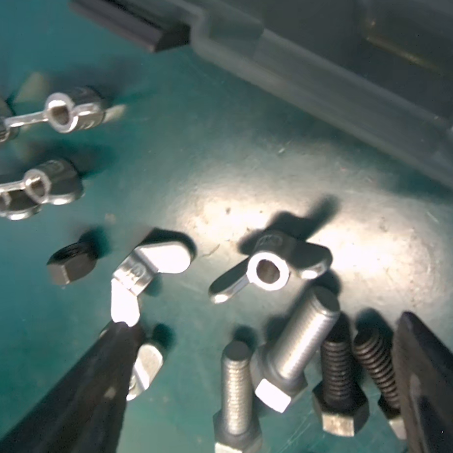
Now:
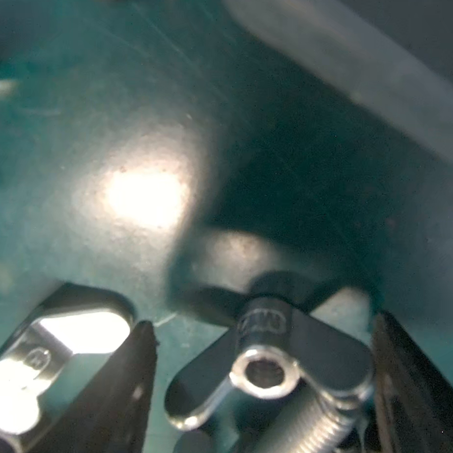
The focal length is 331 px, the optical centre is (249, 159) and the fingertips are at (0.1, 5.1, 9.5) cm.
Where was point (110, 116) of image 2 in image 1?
[173, 118]
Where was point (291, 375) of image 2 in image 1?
[283, 272]
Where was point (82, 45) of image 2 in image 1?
[158, 80]
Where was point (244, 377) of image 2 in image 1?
[255, 275]
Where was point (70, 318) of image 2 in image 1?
[156, 248]
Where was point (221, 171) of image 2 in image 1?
[236, 145]
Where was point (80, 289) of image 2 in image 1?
[162, 231]
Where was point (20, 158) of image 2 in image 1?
[128, 148]
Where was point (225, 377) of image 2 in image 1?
[243, 274]
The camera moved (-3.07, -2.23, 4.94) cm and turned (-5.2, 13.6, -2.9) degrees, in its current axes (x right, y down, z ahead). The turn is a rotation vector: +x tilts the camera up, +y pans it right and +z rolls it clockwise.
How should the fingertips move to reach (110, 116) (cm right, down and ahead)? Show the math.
In image 1: (173, 118)
Lens distortion: small
With the camera's turn undone = (173, 118) rotated by (5.2, -13.6, 2.9) degrees = (85, 75)
Disparity in y = 75 - 116 = -41 px
Pixels from centre = 75 - 159 = -84 px
Depth = (focal length * move down - pixels from centre * move ahead) / disparity = (331 * (-2.23) - (-84) * 4.94) / (-41) = (-738.13 - (-414.96)) / (-41) = -323.17 / (-41) = 7.9 cm
Right of the camera = (x - centre x) * depth / focal length = (110 - 249) * 7.9 / 331 = -3.3 cm
Down from the camera = (y - centre y) * depth / focal length = (116 - 159) * 7.9 / 331 = -1.0 cm
Offset = (right, down, depth) - fingertips = (-3.3, -1.0, 7.9) - (0.1, 5.1, 9.5) = (-3.4, -6.1, -1.6) cm
Would the fingertips close on that exact spot? no
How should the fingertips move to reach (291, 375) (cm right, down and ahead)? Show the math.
In image 1: (283, 272)
Lens distortion: small
With the camera's turn undone = (283, 272) rotated by (5.2, -13.6, 2.9) degrees = (199, 239)
Disparity in y = 239 - 375 = -136 px
Pixels from centre = 239 - 159 = 80 px
Depth = (focal length * move down - pixels from centre * move ahead) / disparity = (331 * (-2.23) - 80 * 4.94) / (-136) = (-738.13 - 395.2) / (-136) = -1133.33 / (-136) = 8.3 cm
Right of the camera ≈ 1.1 cm
Down from the camera ≈ 5.1 cm
Offset = (right, down, depth) - fingertips = (1.1, 5.1, 8.3) - (0.1, 5.1, 9.5) = (1.0, 0.0, -1.2) cm
Would the fingertips close on that exact spot? yes
